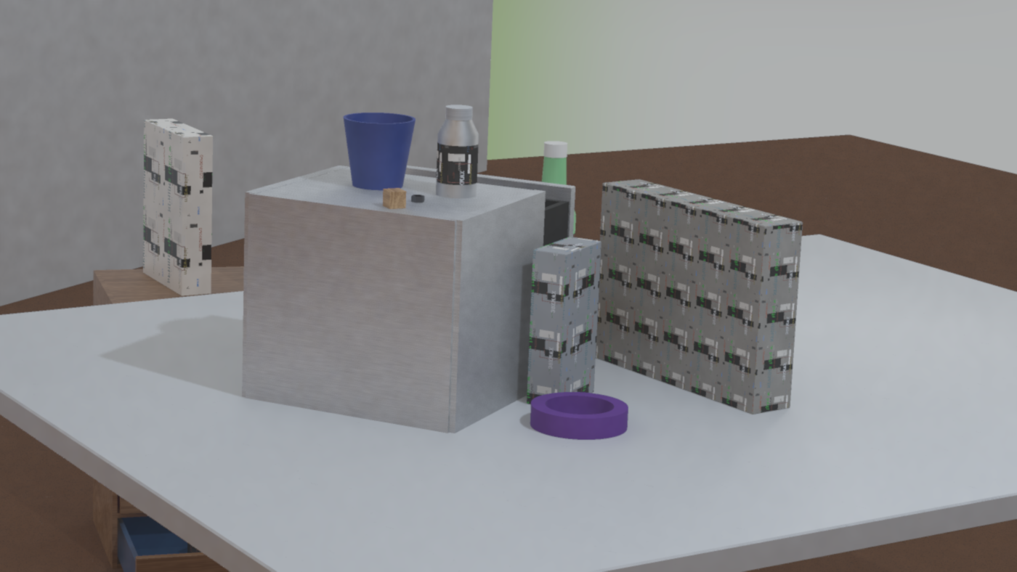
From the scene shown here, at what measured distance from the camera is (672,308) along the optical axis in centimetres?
278.8

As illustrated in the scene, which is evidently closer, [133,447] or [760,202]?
[133,447]

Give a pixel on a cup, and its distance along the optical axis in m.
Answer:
[378, 148], 2.657 m

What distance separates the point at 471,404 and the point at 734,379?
318 mm

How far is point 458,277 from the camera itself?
8.322 feet

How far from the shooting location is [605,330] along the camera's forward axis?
289.4cm

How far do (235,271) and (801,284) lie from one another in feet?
4.118

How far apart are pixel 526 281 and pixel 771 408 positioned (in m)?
0.315

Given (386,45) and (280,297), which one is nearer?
(280,297)

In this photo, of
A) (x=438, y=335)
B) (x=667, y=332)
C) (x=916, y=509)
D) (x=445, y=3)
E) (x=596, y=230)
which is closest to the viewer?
(x=916, y=509)

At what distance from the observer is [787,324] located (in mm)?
2697

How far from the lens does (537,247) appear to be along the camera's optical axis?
8.886 feet

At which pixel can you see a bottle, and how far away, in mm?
(457, 154), 2635 mm

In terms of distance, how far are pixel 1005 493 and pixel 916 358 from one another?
0.554 metres

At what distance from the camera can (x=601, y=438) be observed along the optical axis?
2574 millimetres

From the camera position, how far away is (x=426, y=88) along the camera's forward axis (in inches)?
297.94

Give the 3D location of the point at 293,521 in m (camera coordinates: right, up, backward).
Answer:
(-0.204, -0.224, -2.264)

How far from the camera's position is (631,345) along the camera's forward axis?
2.856 metres

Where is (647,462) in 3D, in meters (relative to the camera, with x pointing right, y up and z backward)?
(0.146, -0.185, -2.496)
